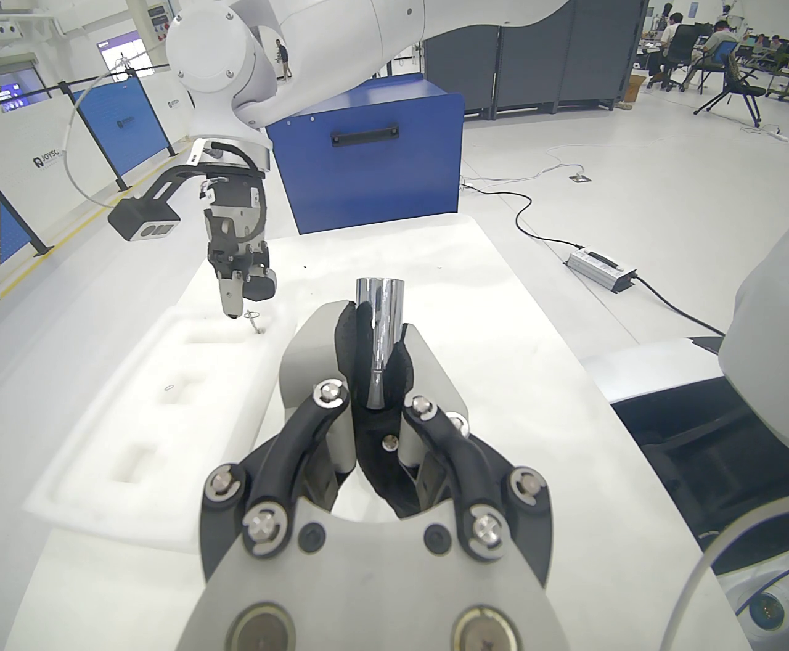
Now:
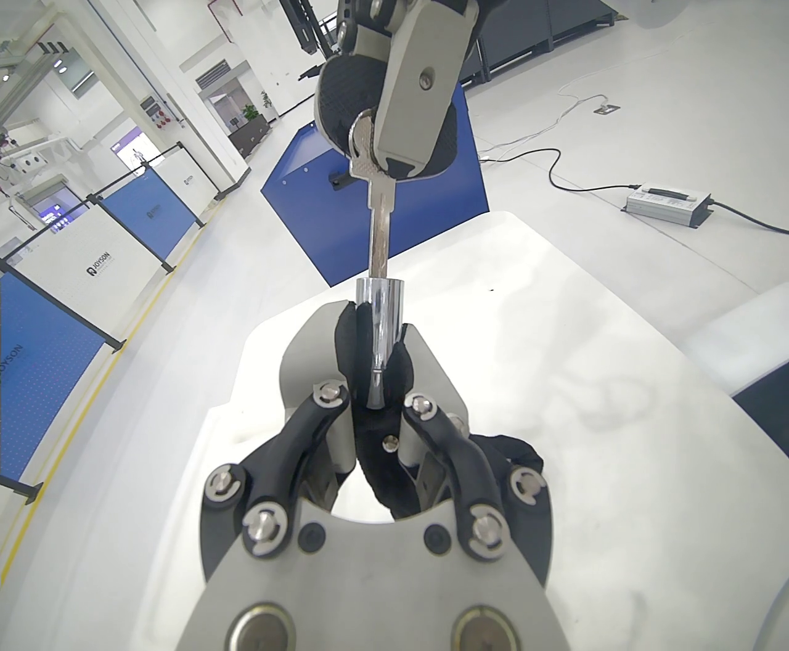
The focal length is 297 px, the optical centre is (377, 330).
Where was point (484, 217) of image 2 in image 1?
[451, 216]
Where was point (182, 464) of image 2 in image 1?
[87, 385]
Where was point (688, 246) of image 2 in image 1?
[606, 305]
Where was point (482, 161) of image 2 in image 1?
[465, 185]
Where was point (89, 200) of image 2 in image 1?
[59, 87]
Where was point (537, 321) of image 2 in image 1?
[468, 295]
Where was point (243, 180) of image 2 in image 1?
hidden
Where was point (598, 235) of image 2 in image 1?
[539, 277]
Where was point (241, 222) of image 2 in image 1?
hidden
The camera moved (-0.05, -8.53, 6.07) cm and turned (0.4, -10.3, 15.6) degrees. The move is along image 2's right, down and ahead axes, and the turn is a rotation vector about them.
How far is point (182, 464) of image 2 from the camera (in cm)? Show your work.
Same point in image 1: (87, 385)
Lens distortion: too large to triangulate
Depth by eye: about 138.8 cm
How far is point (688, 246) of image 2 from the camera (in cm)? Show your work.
Same point in image 1: (606, 305)
Lens distortion: too large to triangulate
Depth by eye: about 98.0 cm
